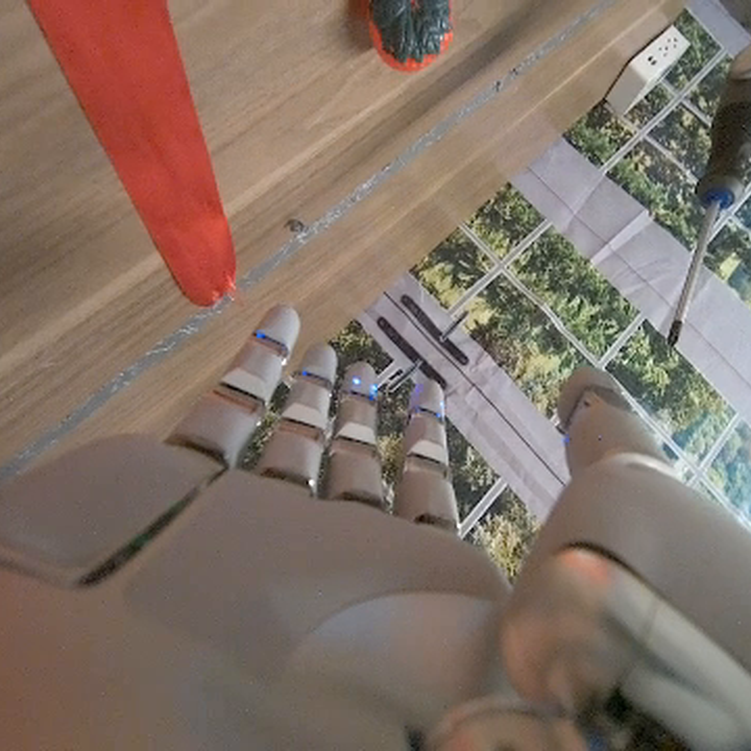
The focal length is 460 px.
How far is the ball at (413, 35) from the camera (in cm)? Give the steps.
Real span ≈ 3.9 cm
Edges: (370, 35), (451, 35)
Span in pixels = 451 - 370 = 81 px
Depth = focal length × real span / span in pixels = 460 × 3.9 / 81 = 22.1 cm
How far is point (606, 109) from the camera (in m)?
0.819
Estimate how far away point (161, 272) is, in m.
0.258
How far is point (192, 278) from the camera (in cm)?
27.7
